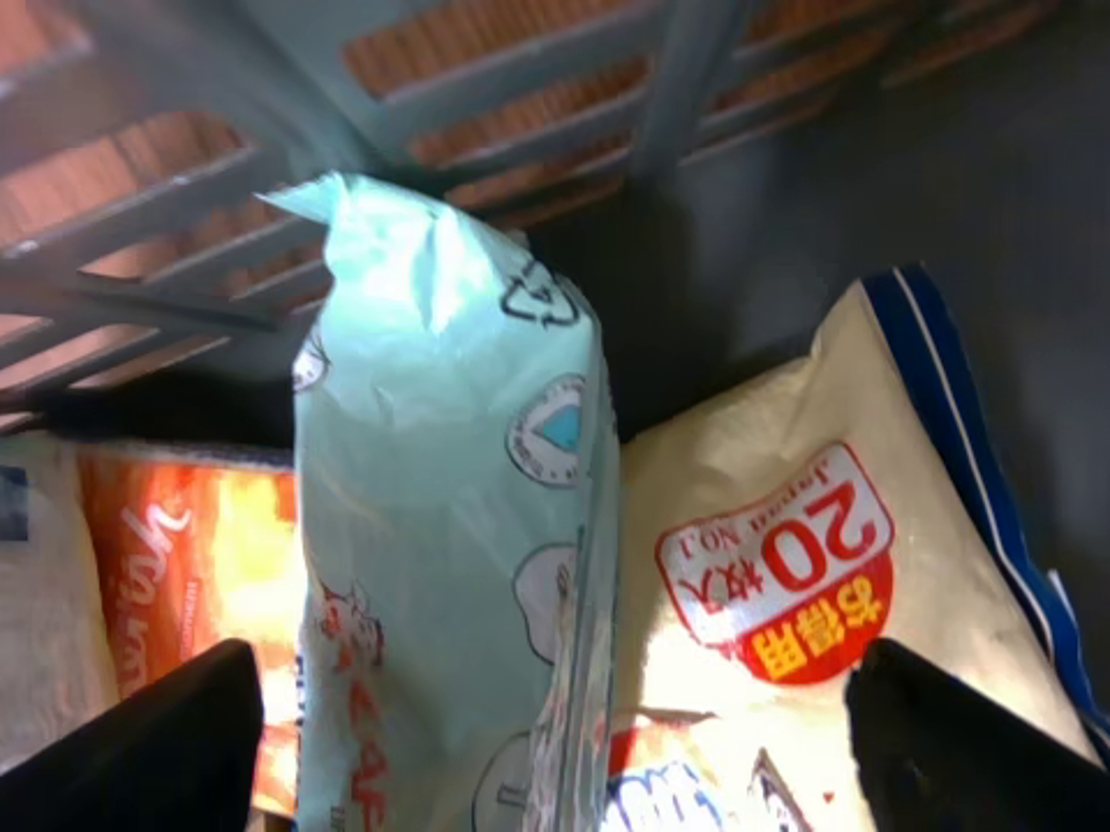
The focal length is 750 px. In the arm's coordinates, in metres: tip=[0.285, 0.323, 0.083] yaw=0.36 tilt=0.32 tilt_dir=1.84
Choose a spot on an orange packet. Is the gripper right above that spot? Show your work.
Orange packet: at (190, 511)
Where the gripper would land: (542, 683)
Error right in the image ≈ -0.054 m
Error up in the image ≈ 0.016 m
Image right, in the arm's axes = (cos(yaw), sin(yaw)) = (cos(0.36), sin(0.36)) = (0.936, 0.352)
Image up, in the arm's axes = (-sin(yaw), cos(yaw)) = (-0.352, 0.936)
Move = error right · image right + error up · image up = -0.054 · (0.936, 0.352) + 0.016 · (-0.352, 0.936) = (-0.056, -0.004) m
New position = tip + move = (0.285, 0.323) + (-0.056, -0.004) = (0.229, 0.319) m
Length of the move = √((-0.056)² + (-0.004)²) = 0.056 m
Lined up (within 0.02 m)? 0.056 ≥ 0.02, so no
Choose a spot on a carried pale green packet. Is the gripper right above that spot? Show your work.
Carried pale green packet: at (459, 451)
Where the gripper would land: (542, 683)
Error right in the image ≈ -0.010 m
Error up in the image ≈ 0.032 m
Image right, in the arm's axes = (cos(yaw), sin(yaw)) = (cos(0.36), sin(0.36)) = (0.936, 0.352)
Image up, in the arm's axes = (-sin(yaw), cos(yaw)) = (-0.352, 0.936)
Move = error right · image right + error up · image up = -0.010 · (0.936, 0.352) + 0.032 · (-0.352, 0.936) = (-0.021, 0.026) m
New position = tip + move = (0.285, 0.323) + (-0.021, 0.026) = (0.264, 0.349) m
Length of the move = √((-0.021)² + 0.026²) = 0.033 m
Lined up (within 0.02 m)? 0.033 ≥ 0.02, so no
